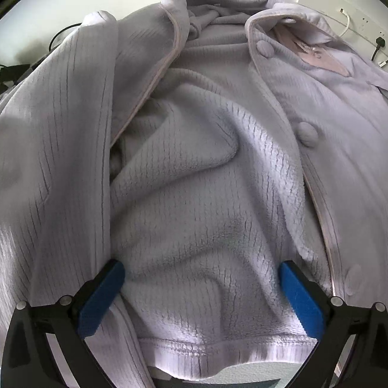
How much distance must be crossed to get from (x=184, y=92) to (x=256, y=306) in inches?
5.67

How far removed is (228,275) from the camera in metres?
0.09

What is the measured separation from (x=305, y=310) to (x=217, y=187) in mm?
82

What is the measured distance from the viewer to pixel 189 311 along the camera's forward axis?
8.5cm

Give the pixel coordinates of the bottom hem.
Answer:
(217,347)

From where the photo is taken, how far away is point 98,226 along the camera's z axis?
3.46 inches

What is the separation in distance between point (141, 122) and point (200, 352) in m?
0.14

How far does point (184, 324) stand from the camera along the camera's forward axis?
82 millimetres

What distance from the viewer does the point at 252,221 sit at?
100mm

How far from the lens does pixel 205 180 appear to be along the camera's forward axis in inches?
4.21

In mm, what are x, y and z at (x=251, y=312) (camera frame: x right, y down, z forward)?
(35, 72, 93)

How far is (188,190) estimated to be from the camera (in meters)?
0.10

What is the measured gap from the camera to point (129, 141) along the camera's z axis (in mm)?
105

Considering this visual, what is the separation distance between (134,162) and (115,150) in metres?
0.02

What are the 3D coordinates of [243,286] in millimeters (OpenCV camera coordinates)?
(29, 53, 93)
